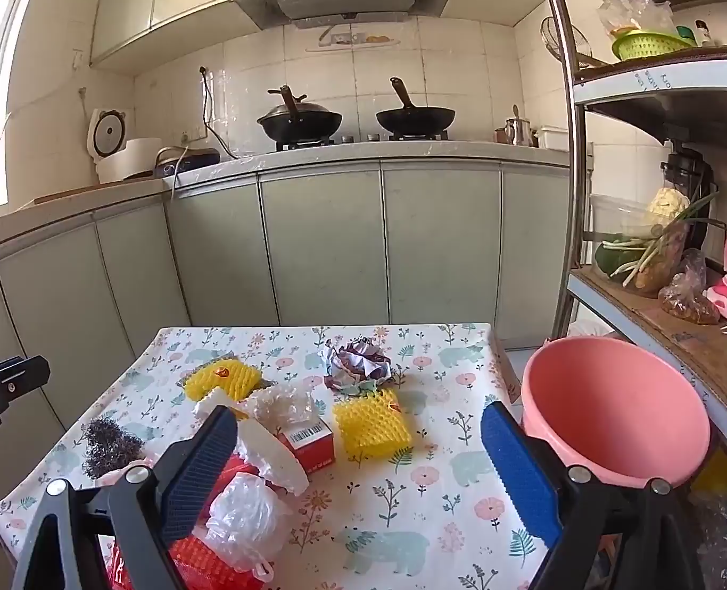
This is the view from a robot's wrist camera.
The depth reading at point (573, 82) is 450 millimetres.
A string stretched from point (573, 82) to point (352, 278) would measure 895 millimetres.
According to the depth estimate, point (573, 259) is 587 millimetres from the camera.
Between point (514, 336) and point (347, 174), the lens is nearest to point (347, 174).
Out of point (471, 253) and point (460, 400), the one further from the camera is point (471, 253).
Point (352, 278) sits 1121 millimetres from the camera.
